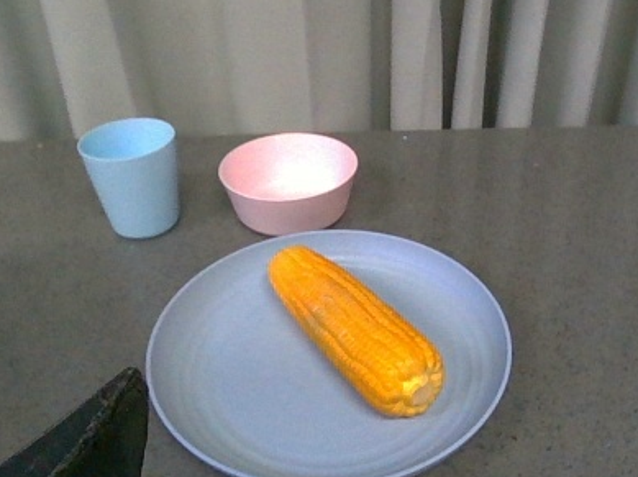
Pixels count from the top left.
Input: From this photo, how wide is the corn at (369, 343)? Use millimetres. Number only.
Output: 48
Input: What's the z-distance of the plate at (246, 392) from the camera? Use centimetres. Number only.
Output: 40.0
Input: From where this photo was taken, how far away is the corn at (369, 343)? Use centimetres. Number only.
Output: 37.8
